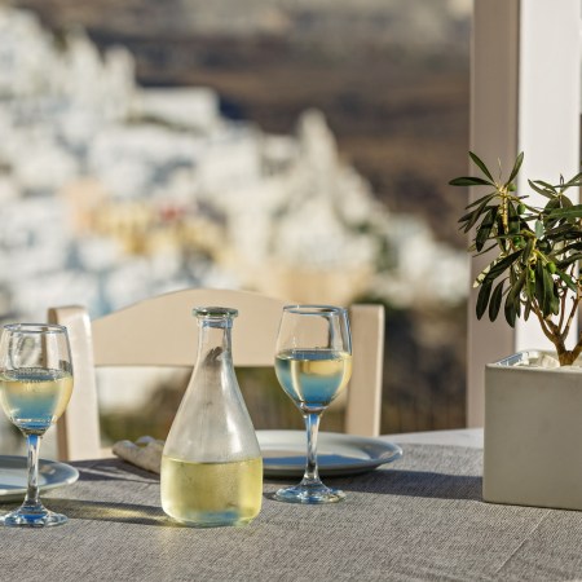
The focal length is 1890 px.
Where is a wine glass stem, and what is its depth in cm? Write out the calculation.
Pixel: (32, 471)
Edge pixels: (31, 506), (34, 435)
Size in pixels = √((34 − 31)² + (506 − 435)²) = 71 px
Physical size ≈ 6.7 cm
Distance = focal length × physical size ÷ size in pixels = 1890 × 6.7 ÷ 71 = 178.4 cm
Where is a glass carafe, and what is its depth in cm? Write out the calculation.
Pixel: (211, 439)
Edge pixels: (211, 524), (214, 307)
Size in pixels = √((214 − 211)² + (524 − 307)²) = 217 px
Physical size ≈ 20.1 cm
Distance = focal length × physical size ÷ size in pixels = 1890 × 20.1 ÷ 217 = 175.1 cm
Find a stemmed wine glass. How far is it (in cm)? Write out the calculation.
Pixel: (312, 380)
Edge pixels: (309, 502), (314, 305)
Size in pixels = √((314 − 309)² + (502 − 305)²) = 197 px
Physical size ≈ 19.3 cm
Distance = focal length × physical size ÷ size in pixels = 1890 × 19.3 ÷ 197 = 185.2 cm
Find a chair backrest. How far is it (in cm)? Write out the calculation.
Pixel: (177, 348)
Edge pixels: (74, 358), (382, 345)
Size in pixels = √((382 − 74)² + (358 − 345)²) = 308 px
Physical size ≈ 40.9 cm
Distance = focal length × physical size ÷ size in pixels = 1890 × 40.9 ÷ 308 = 251.0 cm
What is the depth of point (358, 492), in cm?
189.9
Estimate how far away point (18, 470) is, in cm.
194.9
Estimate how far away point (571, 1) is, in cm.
266.5
